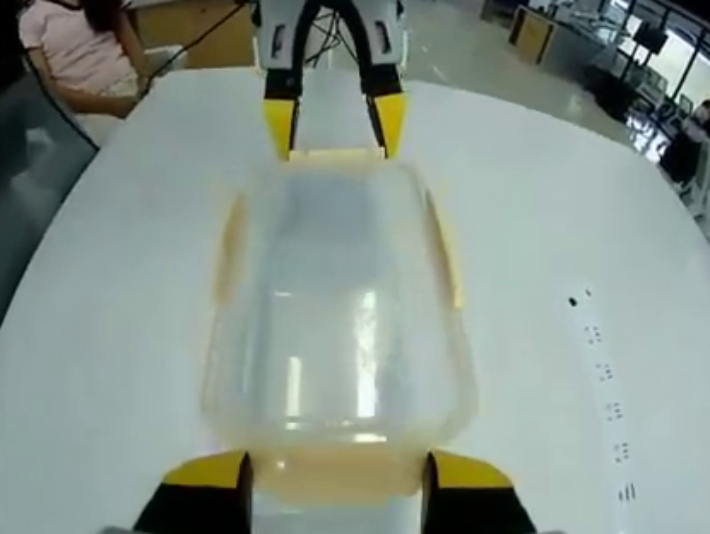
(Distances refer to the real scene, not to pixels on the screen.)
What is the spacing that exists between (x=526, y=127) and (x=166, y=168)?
1.996 ft

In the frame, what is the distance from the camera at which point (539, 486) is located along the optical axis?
218mm

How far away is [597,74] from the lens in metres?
3.519

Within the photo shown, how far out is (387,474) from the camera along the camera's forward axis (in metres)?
0.108

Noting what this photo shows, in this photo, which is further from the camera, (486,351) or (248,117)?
(248,117)

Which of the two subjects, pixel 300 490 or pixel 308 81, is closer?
pixel 300 490

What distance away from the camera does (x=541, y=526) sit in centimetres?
19.7

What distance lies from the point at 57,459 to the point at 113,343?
11.0cm

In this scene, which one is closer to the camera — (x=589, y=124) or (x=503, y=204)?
(x=503, y=204)

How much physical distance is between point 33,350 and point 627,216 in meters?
0.812

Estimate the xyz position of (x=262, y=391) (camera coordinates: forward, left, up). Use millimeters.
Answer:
(184, 50, -68)

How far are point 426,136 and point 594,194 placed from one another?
0.995 feet

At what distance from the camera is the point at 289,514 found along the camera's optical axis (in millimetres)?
191

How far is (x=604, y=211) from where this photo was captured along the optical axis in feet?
1.557

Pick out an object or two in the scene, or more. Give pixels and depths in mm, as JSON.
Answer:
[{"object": "seated person", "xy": [79, 33], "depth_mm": 627}]

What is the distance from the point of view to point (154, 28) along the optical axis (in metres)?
1.416

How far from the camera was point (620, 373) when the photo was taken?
29.3cm

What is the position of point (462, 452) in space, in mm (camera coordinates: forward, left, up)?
(232, -81, -135)
